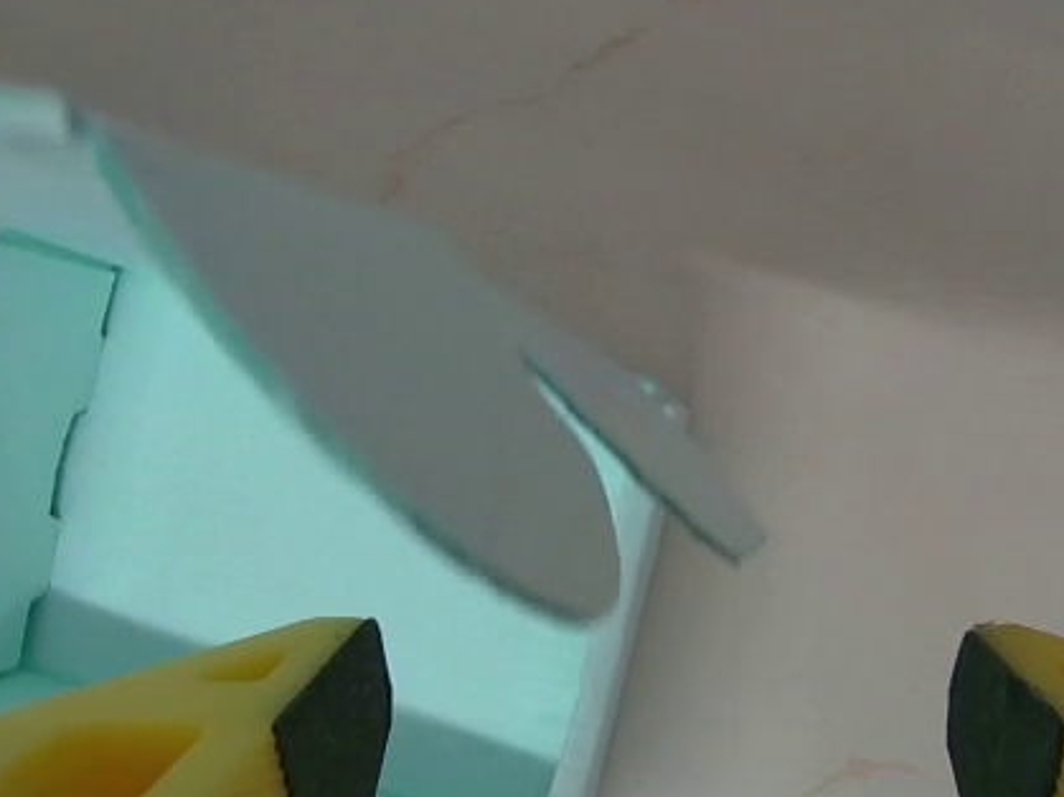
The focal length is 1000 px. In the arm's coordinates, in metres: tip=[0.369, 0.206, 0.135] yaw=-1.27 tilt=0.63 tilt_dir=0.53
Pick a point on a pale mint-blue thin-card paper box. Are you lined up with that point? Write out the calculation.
Pale mint-blue thin-card paper box: at (229, 407)
Where the gripper would land if lowered straight down: (759, 553)
Offset right in the image: about -0.125 m
Offset up in the image: about 0.032 m
Image right, in the arm's axes = (cos(yaw), sin(yaw)) = (cos(-1.27), sin(-1.27)) = (0.296, -0.955)
Image up, in the arm's axes = (-sin(yaw), cos(yaw)) = (0.955, 0.296)
Move = offset right * image right + offset up * image up = -0.125 * (0.296, -0.955) + 0.032 * (0.955, 0.296) = (-0.006, 0.129) m
Goal = tip + move = (0.369, 0.206) + (-0.006, 0.129) = (0.363, 0.335) m
Distance to move = sqrt((-0.006)^2 + 0.129^2) = 0.129 m
Lined up (within 0.02 m)? 0.129 >= 0.02, so no
